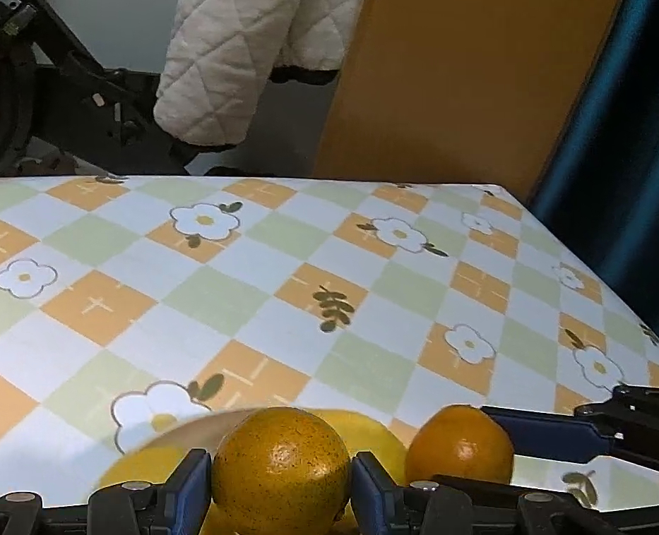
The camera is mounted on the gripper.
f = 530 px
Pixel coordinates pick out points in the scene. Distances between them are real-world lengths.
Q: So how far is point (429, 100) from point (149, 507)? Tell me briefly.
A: Going straight from point (429, 100) to point (149, 507) covers 66.2 cm.
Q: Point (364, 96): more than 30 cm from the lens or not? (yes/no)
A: Yes.
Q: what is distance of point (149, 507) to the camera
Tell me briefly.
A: Looking through the camera, point (149, 507) is about 9.9 cm away.
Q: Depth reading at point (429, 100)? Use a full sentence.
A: From the look of it, point (429, 100) is 67.6 cm from the camera.
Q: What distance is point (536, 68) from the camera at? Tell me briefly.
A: The z-distance from the camera to point (536, 68) is 63.4 cm.
